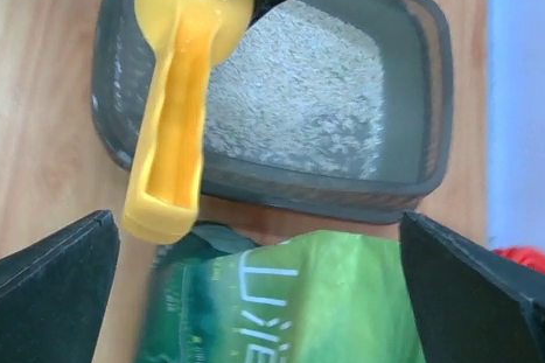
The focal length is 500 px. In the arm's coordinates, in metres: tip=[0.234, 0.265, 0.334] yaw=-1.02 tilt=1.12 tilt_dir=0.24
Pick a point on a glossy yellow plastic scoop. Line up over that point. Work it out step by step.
Glossy yellow plastic scoop: pixel (194, 1)
Where the gripper would land: (52, 240)
Offset right in the image ≈ 0.016 m
Offset up in the image ≈ 0.109 m
Image right, in the arm's axes = (cos(yaw), sin(yaw)) = (cos(-1.02), sin(-1.02)) = (0.523, -0.852)
Image up, in the arm's axes = (-sin(yaw), cos(yaw)) = (0.852, 0.523)
Move = offset right × image right + offset up × image up = 0.016 × (0.523, -0.852) + 0.109 × (0.852, 0.523) = (0.101, 0.043) m
Target = tip + move = (0.234, 0.265) + (0.101, 0.043) = (0.335, 0.308) m
Distance to move = √(0.101² + 0.043²) = 0.110 m
Lined up before the move (within 0.02 m)? 0.110 ≥ 0.02, so no
